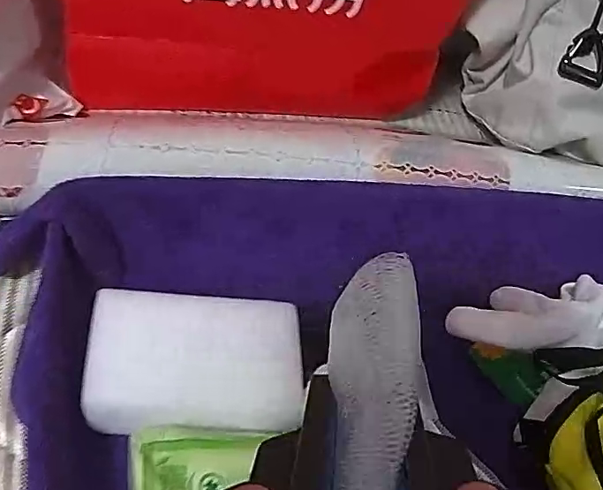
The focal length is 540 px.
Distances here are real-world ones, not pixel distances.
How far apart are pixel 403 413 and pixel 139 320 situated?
11.5cm

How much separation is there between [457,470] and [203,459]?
0.109 m

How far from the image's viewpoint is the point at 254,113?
1.051 feet

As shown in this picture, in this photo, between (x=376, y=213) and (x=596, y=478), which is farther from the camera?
(x=376, y=213)

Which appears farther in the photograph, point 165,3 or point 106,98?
point 106,98

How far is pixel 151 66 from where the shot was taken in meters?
0.287

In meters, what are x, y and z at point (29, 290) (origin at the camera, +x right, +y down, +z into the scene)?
(-0.127, 0.020, 0.229)

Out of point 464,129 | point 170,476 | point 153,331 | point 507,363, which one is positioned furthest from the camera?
point 464,129

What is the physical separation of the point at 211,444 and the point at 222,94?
0.671ft

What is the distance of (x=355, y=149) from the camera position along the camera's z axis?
273 mm

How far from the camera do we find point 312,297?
0.833 ft

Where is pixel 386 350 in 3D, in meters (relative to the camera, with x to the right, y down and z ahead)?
(0.020, 0.025, 0.128)

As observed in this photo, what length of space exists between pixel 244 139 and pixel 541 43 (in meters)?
0.202

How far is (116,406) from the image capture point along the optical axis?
0.175 meters

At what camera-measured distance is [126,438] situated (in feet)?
0.634

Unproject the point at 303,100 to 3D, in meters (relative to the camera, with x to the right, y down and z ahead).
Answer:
(0.000, -0.087, 0.319)

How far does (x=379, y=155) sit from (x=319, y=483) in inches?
8.41

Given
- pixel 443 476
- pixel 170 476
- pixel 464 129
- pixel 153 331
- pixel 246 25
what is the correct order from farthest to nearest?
1. pixel 464 129
2. pixel 246 25
3. pixel 153 331
4. pixel 170 476
5. pixel 443 476

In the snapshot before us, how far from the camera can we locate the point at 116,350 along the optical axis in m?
0.186

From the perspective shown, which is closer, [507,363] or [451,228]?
[507,363]

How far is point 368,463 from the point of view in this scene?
11.0cm

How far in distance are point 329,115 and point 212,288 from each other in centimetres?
14.6

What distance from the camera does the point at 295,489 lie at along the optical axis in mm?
81
